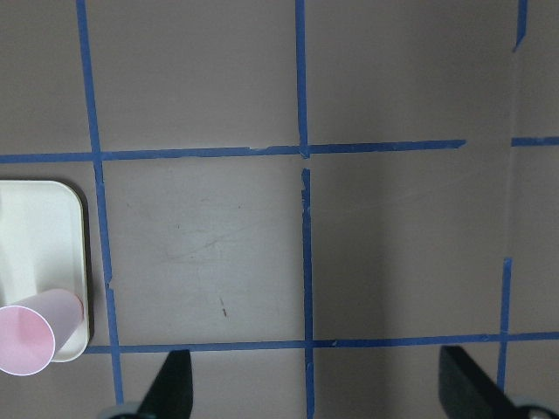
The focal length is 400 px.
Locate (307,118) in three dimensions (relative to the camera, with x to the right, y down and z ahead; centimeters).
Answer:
(3.0, -10.7, 46.5)

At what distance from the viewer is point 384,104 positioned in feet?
1.52

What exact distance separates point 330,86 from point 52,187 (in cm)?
34.4

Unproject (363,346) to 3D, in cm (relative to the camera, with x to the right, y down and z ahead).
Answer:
(10.2, 16.9, 50.7)

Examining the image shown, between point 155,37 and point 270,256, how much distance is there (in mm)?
283

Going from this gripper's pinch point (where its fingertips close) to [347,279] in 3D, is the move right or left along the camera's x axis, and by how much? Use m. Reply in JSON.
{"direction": "right", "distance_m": 0.067}

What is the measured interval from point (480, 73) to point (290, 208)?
26.4 centimetres

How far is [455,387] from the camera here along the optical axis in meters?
0.13

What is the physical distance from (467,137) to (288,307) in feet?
0.96

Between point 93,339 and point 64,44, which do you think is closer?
point 64,44

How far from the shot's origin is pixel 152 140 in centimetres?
47.0

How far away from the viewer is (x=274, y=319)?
0.50 m

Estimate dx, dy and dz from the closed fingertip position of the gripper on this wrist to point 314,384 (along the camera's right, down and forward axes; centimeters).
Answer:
(2.9, 16.3, 35.5)

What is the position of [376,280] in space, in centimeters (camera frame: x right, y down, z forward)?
(11.5, 8.5, 49.4)

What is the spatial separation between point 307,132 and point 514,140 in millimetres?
241

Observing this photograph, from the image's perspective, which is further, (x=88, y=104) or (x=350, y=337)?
(x=350, y=337)

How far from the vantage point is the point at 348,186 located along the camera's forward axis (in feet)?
1.56

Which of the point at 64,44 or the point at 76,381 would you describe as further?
the point at 76,381

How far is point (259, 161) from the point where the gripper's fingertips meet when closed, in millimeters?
336

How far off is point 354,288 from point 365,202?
0.11 meters

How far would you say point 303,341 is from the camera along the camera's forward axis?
506 millimetres

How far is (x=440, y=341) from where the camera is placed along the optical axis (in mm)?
505

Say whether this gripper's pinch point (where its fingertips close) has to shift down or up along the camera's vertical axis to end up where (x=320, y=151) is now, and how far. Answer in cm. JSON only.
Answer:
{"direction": "up", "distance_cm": 12.7}

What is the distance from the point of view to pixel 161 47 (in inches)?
17.89

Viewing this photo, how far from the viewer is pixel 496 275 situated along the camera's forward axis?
0.49 metres
